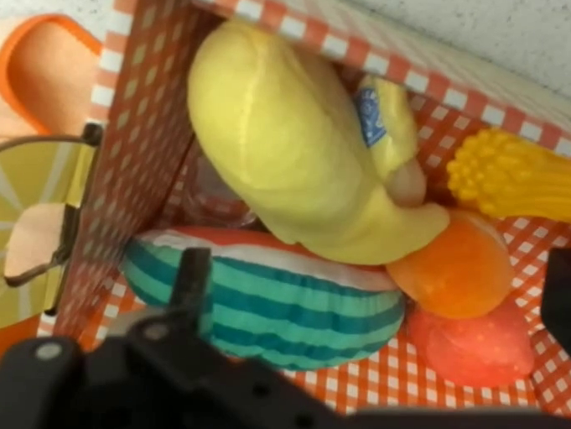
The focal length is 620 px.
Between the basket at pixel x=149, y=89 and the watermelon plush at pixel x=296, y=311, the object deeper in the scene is the watermelon plush.
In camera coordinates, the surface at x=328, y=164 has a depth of 18.8 cm.
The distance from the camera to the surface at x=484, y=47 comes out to 24.3 cm.
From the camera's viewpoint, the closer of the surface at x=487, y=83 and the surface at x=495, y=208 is the surface at x=487, y=83.
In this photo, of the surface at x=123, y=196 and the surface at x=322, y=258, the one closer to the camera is the surface at x=123, y=196.
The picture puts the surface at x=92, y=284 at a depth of 23.3 cm.
